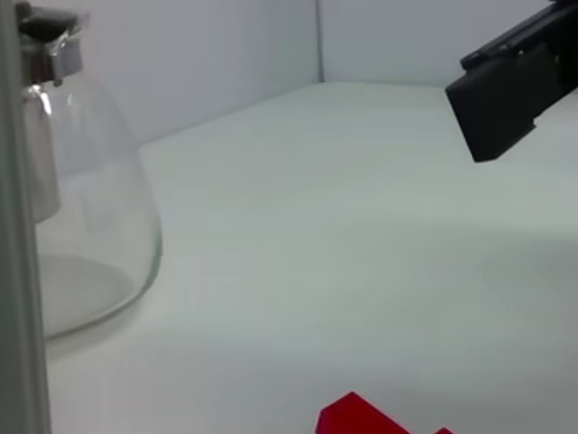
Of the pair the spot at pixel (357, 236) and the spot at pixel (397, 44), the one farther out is the spot at pixel (397, 44).
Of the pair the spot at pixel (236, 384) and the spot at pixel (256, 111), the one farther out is the spot at pixel (256, 111).
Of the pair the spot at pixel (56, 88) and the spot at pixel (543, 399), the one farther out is the spot at pixel (56, 88).
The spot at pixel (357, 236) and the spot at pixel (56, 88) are 17.3 centimetres apart.
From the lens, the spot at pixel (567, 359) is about 36.2 centimetres away.
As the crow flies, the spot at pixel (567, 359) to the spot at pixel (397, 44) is 53.5 centimetres.
